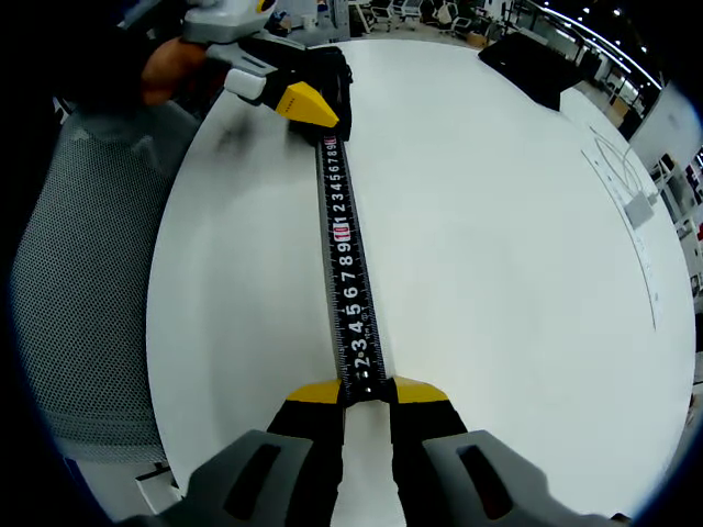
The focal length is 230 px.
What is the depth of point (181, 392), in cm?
12.0
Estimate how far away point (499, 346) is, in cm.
12.7
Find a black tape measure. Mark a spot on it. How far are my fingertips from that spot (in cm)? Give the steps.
Where the fingertips would meet: at (367, 376), depth ≈ 12.5 cm
Black tape measure: at (355, 329), depth ≈ 12.2 cm
Ahead = object depth - fingertip depth = 12.2 - 12.5 = -0.3 cm
Right of the fingertips ≈ -0.7 cm
Down from the fingertips ≈ -3.0 cm
Distance = √(ahead² + right² + down²) = √((-0.3)² + (-0.7)² + (-3.0)²) = 3.1 cm
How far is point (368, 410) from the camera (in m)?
0.12
